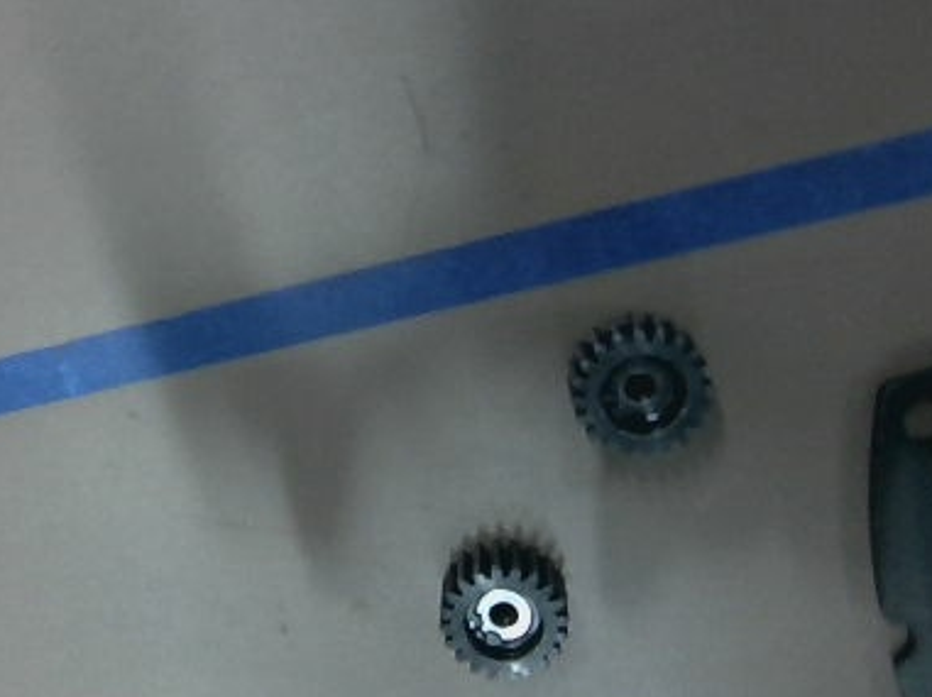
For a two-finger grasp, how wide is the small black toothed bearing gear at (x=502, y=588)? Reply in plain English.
Somewhere near 21mm.

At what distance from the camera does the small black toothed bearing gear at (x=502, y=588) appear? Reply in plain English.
I'd say 195mm.

